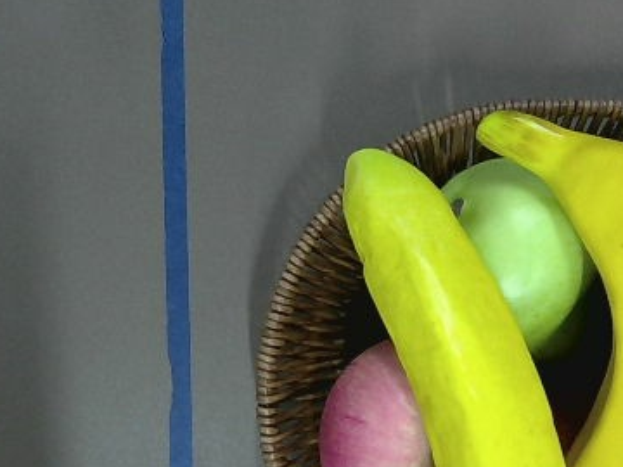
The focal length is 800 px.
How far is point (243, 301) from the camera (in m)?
0.354
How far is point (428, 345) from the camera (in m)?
0.257
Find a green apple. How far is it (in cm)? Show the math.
Location: (525, 237)
Edge pixels: (482, 161), (576, 333)
Size in the image = √((576 − 482)² + (333 − 161)²) = 196 px
Real size ≈ 7.3 cm
Depth = focal length × real size / size in the image = 800 × 7.3 / 196 = 29.8 cm
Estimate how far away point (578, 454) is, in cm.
26.8
